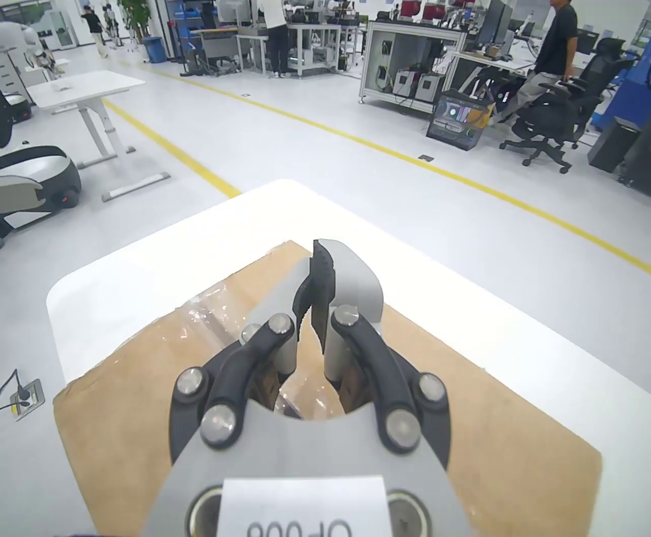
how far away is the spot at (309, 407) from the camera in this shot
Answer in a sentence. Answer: The spot at (309, 407) sits 0.165 metres from the camera.
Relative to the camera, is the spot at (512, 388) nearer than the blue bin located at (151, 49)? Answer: yep
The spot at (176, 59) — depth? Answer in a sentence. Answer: In this image, the depth of the spot at (176, 59) is roughly 5.080 metres.
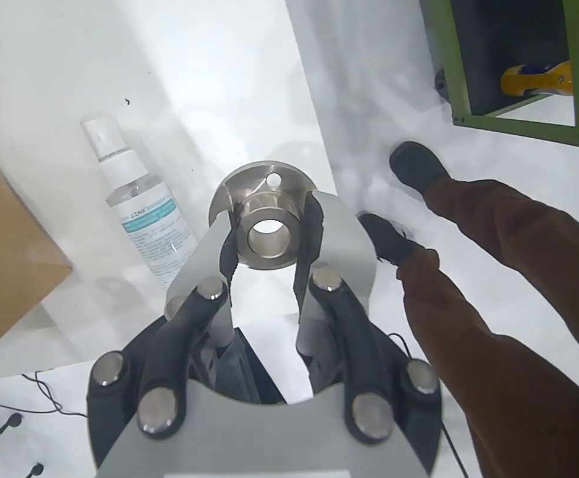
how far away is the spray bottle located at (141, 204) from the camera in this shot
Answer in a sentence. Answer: The spray bottle located at (141, 204) sits 0.179 metres from the camera.
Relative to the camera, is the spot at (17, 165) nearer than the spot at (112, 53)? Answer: nope
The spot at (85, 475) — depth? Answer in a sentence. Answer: In this image, the depth of the spot at (85, 475) is roughly 1.523 metres.
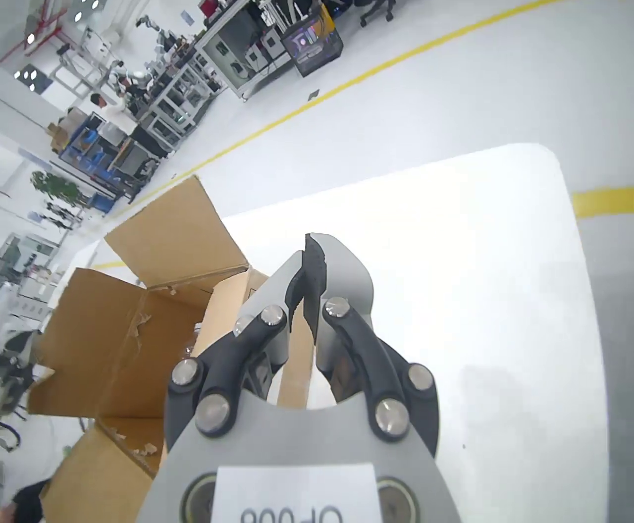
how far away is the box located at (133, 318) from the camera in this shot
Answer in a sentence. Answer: The box located at (133, 318) sits 0.439 metres from the camera.
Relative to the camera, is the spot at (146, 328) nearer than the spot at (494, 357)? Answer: nope
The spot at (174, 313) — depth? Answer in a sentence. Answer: In this image, the depth of the spot at (174, 313) is roughly 0.494 metres.
